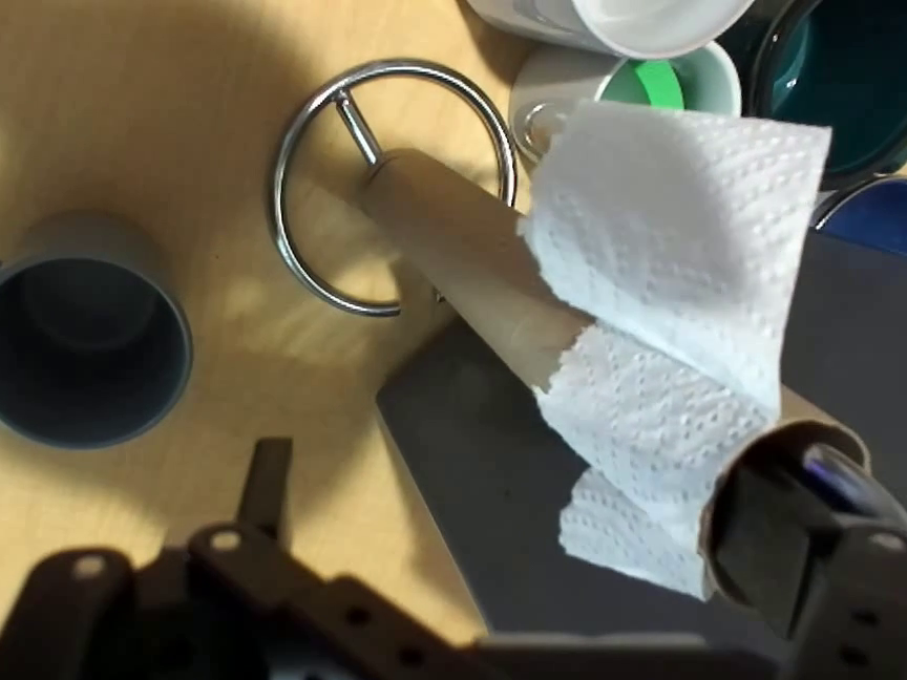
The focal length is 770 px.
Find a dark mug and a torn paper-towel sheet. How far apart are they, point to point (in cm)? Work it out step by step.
Dark mug: at (845, 61), depth ~ 40.0 cm
Torn paper-towel sheet: at (673, 190), depth ~ 15.4 cm
Gap in the image plane ~ 23.0 cm
Depth gap = 40.0 - 15.4 = 24.6 cm
Total distance = sqrt(gap in the image plane**2 + depth gap**2) = sqrt(23.0**2 + 24.6**2) = 33.7 cm
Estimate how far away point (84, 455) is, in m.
0.44
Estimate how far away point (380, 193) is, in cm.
37.2
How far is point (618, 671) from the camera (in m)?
0.09
